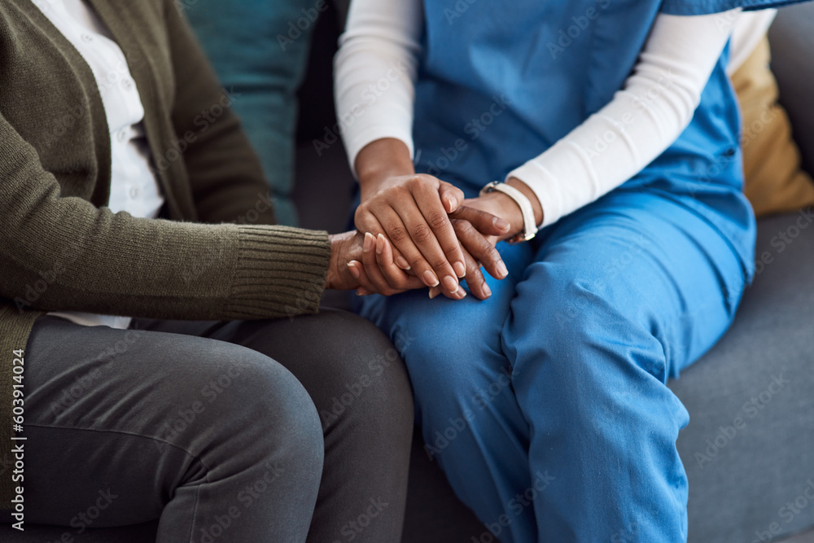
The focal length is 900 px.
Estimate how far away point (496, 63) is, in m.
0.98
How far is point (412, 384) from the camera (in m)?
0.88
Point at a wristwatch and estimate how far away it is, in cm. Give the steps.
Pixel: (523, 209)
Edges: (497, 181), (533, 236)
Size in the image = √((533 - 497)² + (236 - 181)²) = 66 px
Physical size ≈ 6.7 cm
Depth = focal length × physical size / size in the image = 900 × 6.7 / 66 = 91.4 cm
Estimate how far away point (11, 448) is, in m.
0.74
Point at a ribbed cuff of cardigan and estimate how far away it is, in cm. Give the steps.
Pixel: (278, 271)
Edges: (229, 307), (327, 237)
Size in the image = √((327 - 229)² + (307 - 237)²) = 120 px
Physical size ≈ 11.4 cm
Depth = focal length × physical size / size in the image = 900 × 11.4 / 120 = 85.5 cm
